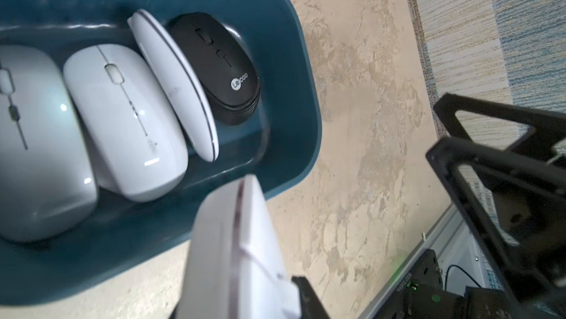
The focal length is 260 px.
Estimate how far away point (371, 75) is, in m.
0.40
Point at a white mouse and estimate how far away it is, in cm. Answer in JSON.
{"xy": [140, 161], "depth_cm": 16.8}
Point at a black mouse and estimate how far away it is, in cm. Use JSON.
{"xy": [222, 65], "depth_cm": 21.6}
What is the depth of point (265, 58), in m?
0.26
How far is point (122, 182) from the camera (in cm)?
16.2
